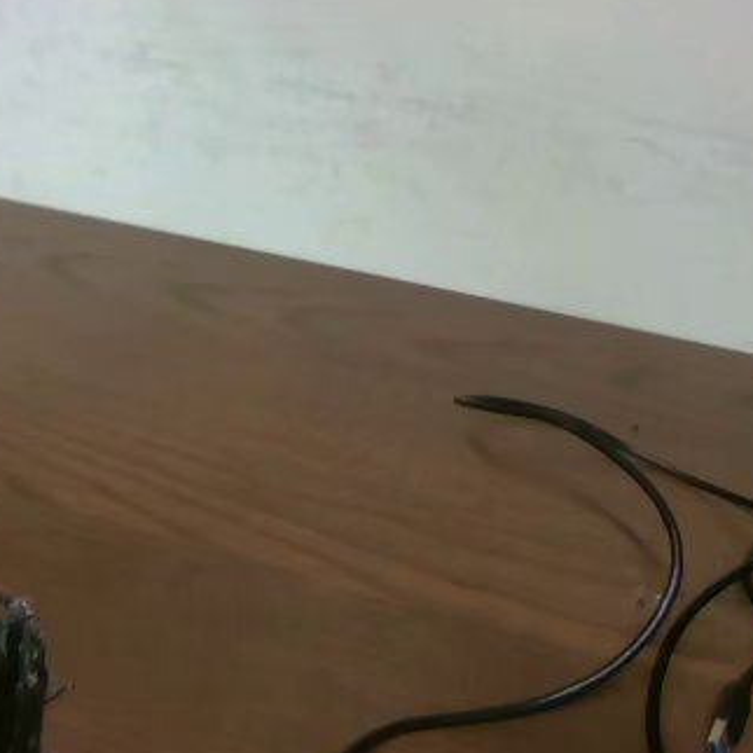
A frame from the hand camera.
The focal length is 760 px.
sideways move to the small plug = right by 0.128m
TCP to the small plug along tool axis = 0.150m
up/down move to align with the small plug (tool frame) = down by 0.161m
